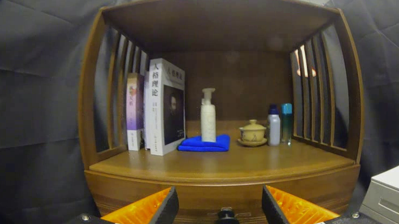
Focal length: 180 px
(1) camera to the round black knob at [227, 220] distance pls
Give it in centimeters. Round it. Leave out the unit.
Solution: 21
(2) camera to the folded blue cloth at [205, 146] distance pls
Give it in centimeters. Round it. Leave out the unit.
Solution: 49
(3) camera to the closed drawer at [191, 199] distance pls
Give it in centimeters. Round it. Leave out the unit.
Solution: 26
(4) camera to the white pump bottle at [207, 116] distance pls
Give it in centimeters. Round it. Leave out the unit.
Solution: 59
(5) camera to the countertop stand books at [164, 106] distance pls
Give it in centimeters. Round it. Leave out the unit.
Solution: 48
(6) camera to the point at [225, 205] distance pls
Give it in centimeters. Round it. Leave out the unit.
Solution: 26
(7) Depth of the lidded tea cup at [252, 132] from the viewer? Give it in centimeters. Round it. Leave out the unit.
Solution: 55
(8) Along the viewing direction, how far away is the point at [248, 161]? Give it in centimeters. Round it. Leave out the unit.
Solution: 36
